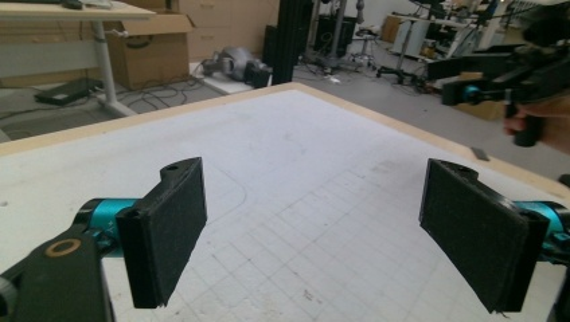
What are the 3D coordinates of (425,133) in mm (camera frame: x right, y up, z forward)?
(274, 54, 569)

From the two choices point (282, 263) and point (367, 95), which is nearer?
point (282, 263)

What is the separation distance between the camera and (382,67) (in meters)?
3.627

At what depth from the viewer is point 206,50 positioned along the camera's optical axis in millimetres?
2940

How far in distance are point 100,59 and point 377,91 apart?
99.44 inches

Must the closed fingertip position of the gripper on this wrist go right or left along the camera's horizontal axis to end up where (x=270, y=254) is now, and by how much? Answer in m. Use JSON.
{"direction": "left", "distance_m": 0.022}

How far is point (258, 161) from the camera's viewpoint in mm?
382

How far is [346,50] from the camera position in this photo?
396.4cm

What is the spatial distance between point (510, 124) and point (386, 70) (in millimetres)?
3574

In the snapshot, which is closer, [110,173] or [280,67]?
[110,173]

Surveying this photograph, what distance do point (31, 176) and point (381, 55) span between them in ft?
15.179

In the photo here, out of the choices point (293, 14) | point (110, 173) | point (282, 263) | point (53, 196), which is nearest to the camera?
point (282, 263)

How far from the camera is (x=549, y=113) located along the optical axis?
0.297m

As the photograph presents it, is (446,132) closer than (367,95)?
Yes

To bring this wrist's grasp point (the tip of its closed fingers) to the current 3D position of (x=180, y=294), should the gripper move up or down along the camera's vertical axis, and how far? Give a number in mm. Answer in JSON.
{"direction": "down", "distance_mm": 91}

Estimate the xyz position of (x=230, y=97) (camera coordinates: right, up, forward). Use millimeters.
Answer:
(-116, 135, 617)

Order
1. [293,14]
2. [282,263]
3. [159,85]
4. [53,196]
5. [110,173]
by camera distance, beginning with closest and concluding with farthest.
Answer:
[282,263], [53,196], [110,173], [293,14], [159,85]

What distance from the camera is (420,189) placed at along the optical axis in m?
0.373

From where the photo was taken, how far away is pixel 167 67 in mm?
2373

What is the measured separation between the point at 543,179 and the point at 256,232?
0.467 meters

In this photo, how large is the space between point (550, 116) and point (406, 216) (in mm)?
178

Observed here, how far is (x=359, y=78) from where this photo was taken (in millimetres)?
3507

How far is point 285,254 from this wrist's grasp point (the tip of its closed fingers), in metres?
0.163

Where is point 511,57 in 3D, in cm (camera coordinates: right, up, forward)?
(23.5, 10.9, 30.1)

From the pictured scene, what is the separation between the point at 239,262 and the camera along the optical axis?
0.802ft

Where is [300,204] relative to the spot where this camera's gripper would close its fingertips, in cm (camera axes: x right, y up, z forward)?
(0.7, -4.0, 20.5)

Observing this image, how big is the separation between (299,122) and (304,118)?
0.023m
